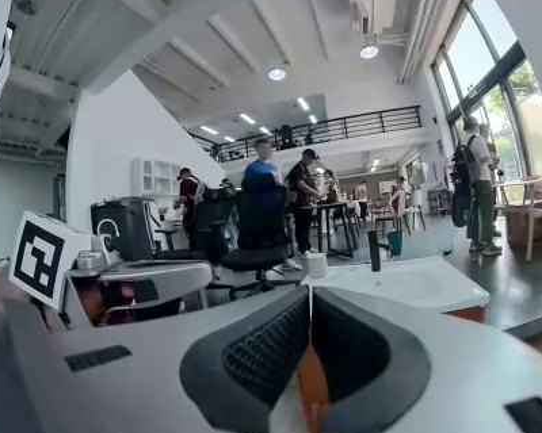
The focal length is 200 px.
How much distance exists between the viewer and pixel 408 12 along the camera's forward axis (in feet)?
10.892

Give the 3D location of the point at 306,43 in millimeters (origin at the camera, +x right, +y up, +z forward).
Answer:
(1069, 6232, 5719)

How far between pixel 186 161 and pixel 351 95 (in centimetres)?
630.4

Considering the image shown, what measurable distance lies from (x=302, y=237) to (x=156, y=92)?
9.171m

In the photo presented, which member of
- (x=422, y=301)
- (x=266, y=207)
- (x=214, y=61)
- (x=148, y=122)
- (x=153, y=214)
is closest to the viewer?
(x=422, y=301)

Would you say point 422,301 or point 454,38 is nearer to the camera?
point 422,301

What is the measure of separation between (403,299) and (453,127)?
663.1 cm

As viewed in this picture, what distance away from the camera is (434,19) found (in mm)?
2600

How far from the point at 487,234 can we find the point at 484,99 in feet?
11.615

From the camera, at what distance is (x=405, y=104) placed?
5751mm

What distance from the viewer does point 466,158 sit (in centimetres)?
155.3

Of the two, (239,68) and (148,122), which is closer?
(148,122)

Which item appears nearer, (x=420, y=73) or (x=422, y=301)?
(x=422, y=301)

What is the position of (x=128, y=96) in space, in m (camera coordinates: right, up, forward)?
(-2.996, 2.242, 3.374)

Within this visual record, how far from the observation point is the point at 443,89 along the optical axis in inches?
157.75

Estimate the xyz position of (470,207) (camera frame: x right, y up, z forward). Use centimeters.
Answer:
(223.3, 1.0, 164.8)

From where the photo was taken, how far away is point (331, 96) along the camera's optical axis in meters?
6.786

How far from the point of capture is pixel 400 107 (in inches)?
230.39

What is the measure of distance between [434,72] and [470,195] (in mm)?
5752

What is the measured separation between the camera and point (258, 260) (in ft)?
5.276

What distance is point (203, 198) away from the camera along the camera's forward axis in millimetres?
2526

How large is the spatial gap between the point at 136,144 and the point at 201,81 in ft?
19.000

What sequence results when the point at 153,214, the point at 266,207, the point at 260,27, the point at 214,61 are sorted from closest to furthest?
the point at 266,207
the point at 153,214
the point at 260,27
the point at 214,61
